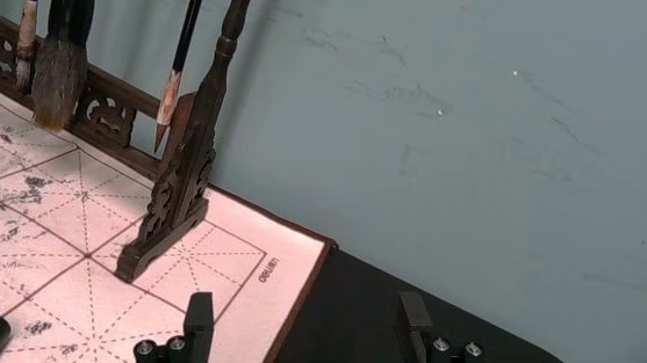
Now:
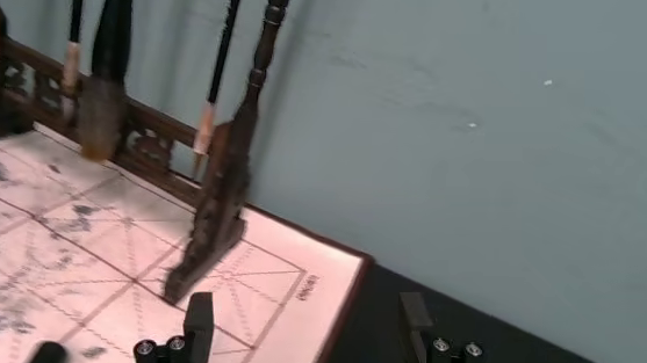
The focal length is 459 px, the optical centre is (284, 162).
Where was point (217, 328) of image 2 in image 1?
[173, 307]
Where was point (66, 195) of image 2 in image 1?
[17, 165]
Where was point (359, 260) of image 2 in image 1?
[322, 244]
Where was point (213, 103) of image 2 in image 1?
[178, 72]
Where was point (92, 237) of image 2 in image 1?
[43, 209]
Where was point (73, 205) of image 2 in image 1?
[24, 176]
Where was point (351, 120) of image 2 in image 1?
[320, 102]
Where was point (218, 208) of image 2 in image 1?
[180, 183]
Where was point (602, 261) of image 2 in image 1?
[556, 252]
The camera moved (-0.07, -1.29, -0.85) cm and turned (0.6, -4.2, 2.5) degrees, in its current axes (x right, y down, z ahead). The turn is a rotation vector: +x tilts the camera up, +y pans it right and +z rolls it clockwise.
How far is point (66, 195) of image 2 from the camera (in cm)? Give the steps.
Match in image 1: (17, 165)
Lens distortion: small
Without the rotation = (17, 165) rotated by (-0.6, 4.2, -2.5) degrees = (61, 180)
Shift in y = 180 - 195 = -15 px
Pixels from centre = 180 - 162 = 18 px
Depth = (focal length * move down - pixels from centre * move ahead) / shift = (459 * (-1.29) - 18 * (-0.85)) / (-15) = (-592.11 - (-15.3)) / (-15) = -576.81 / (-15) = 38.5 cm
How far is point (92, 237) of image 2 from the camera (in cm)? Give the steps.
Match in image 1: (43, 209)
Lens distortion: small
Without the rotation = (43, 209) rotated by (-0.6, 4.2, -2.5) degrees = (86, 222)
Shift in y = 222 - 237 = -15 px
Pixels from centre = 222 - 162 = 60 px
Depth = (focal length * move down - pixels from centre * move ahead) / shift = (459 * (-1.29) - 60 * (-0.85)) / (-15) = (-592.11 - (-51)) / (-15) = -541.11 / (-15) = 36.1 cm
